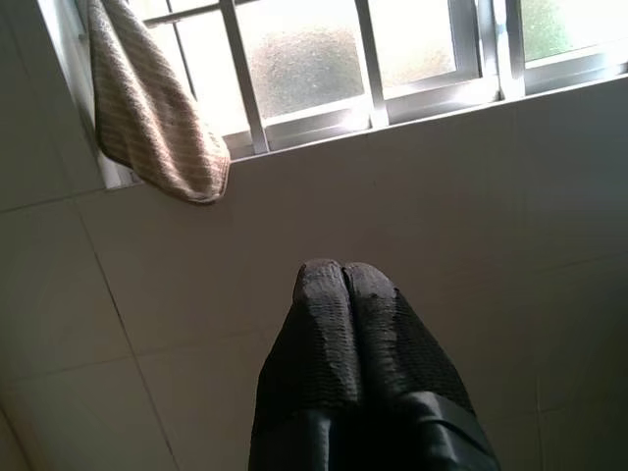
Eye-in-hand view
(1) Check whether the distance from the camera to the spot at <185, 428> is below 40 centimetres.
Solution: No.
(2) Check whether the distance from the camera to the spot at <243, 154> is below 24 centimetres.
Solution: No.
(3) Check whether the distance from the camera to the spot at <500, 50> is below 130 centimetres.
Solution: Yes.
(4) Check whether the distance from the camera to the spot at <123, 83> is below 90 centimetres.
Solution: Yes.
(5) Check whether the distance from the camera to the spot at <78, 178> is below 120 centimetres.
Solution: Yes.
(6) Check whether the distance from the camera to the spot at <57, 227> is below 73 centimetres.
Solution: Yes.
